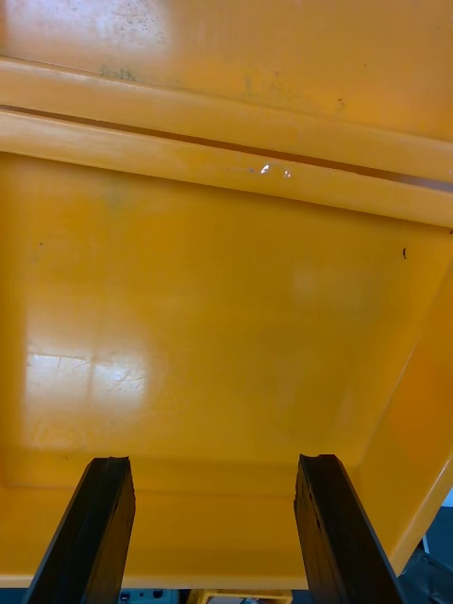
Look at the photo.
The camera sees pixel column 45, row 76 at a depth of 13 cm.
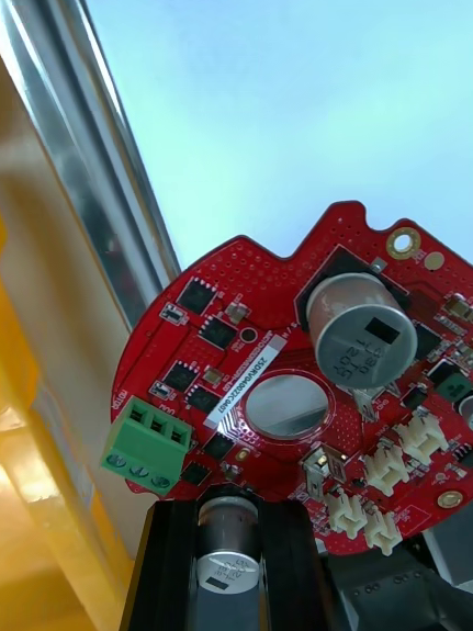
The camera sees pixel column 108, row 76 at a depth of 16 cm.
